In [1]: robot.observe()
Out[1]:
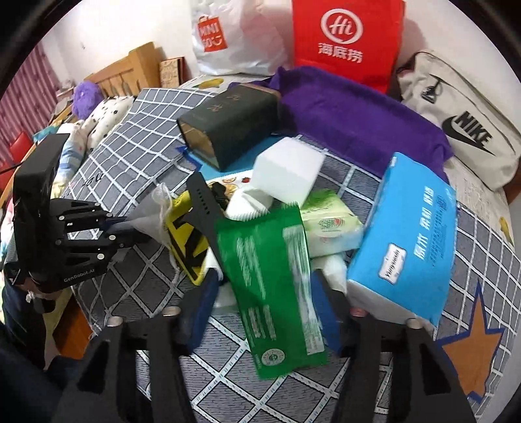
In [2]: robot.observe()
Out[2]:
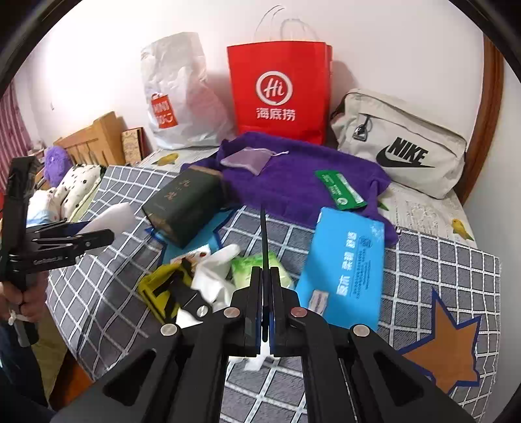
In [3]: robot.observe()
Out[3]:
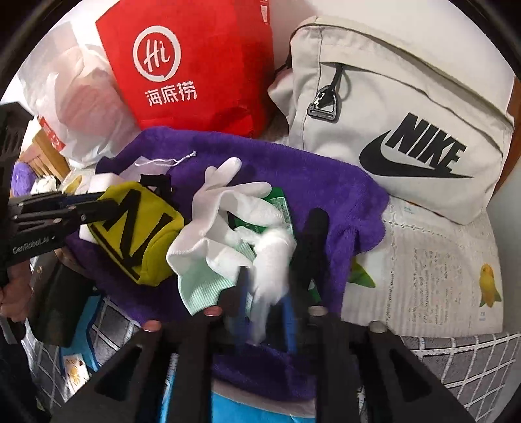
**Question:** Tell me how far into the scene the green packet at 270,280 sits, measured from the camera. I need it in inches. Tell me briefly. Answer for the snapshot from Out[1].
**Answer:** Its depth is about 4.5 inches.

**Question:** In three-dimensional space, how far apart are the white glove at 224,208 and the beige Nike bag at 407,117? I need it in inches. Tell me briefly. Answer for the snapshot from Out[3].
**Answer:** I'd say 7.3 inches.

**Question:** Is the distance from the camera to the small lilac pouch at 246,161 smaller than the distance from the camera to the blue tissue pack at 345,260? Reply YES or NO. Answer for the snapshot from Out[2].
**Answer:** NO

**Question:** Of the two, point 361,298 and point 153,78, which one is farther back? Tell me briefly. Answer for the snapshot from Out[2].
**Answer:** Point 153,78, it's more distant.

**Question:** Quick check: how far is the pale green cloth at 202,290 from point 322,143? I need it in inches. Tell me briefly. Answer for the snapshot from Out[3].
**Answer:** About 6.9 inches apart.

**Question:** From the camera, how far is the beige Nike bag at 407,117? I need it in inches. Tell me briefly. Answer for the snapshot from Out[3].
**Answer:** Around 5.2 inches.

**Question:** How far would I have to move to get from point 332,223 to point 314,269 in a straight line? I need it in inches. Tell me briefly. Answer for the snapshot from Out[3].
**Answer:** The distance is about 1.7 inches.

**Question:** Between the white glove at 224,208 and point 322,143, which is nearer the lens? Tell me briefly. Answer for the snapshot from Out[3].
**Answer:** The white glove at 224,208 is closer.

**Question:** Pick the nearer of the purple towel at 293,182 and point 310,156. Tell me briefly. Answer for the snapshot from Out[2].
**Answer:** Should be the purple towel at 293,182.

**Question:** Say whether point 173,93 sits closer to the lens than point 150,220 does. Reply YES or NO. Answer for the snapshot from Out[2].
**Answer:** NO

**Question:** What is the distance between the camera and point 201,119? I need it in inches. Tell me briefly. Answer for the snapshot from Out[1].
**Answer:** 7.9 inches, roughly.

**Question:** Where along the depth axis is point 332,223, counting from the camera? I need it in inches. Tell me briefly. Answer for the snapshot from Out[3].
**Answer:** Roughly 6.6 inches.

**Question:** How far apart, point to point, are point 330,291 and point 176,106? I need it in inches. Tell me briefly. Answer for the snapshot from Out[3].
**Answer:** That's roughly 11.1 inches.

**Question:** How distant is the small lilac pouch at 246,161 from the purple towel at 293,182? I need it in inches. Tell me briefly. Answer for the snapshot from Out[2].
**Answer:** I get 4.2 inches.

